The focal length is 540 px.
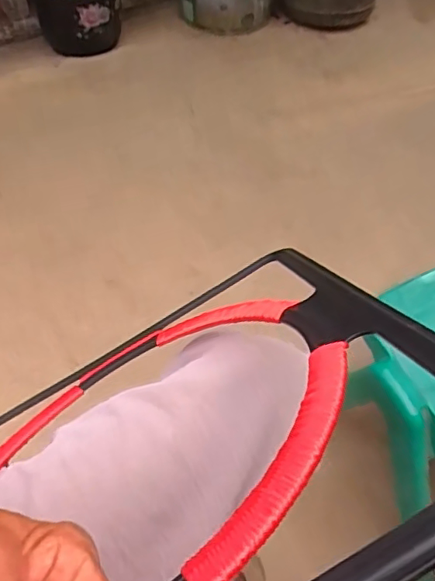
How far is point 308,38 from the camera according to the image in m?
1.472

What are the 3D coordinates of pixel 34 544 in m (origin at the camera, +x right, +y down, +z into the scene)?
(-0.071, 0.097, 0.210)

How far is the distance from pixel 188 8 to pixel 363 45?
19.75 inches

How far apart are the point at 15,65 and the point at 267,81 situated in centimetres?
69.7

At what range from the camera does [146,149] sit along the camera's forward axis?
51.09 inches

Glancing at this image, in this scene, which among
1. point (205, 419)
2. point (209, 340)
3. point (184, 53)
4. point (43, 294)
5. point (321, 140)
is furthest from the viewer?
point (184, 53)

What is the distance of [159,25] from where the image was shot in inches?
60.38

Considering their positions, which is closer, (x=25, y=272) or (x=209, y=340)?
(x=209, y=340)

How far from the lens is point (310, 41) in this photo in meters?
1.461

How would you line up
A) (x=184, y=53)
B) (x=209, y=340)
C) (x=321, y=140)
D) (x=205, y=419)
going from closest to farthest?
(x=205, y=419) → (x=209, y=340) → (x=321, y=140) → (x=184, y=53)

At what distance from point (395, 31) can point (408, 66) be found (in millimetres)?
168

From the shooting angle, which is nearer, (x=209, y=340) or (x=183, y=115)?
(x=209, y=340)

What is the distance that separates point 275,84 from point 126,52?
416mm

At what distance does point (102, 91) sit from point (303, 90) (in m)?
0.511

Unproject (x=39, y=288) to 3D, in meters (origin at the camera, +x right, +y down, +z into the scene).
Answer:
(-0.342, -0.005, 1.012)

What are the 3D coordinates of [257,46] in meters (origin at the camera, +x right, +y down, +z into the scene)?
(0.112, -0.681, 1.458)

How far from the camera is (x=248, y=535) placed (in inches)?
7.44

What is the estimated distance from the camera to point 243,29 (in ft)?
4.812

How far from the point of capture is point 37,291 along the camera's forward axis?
3.302 feet

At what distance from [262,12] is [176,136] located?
452mm

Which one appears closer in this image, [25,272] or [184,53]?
[25,272]

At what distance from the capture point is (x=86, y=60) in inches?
55.10

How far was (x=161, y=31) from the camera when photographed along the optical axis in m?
1.506
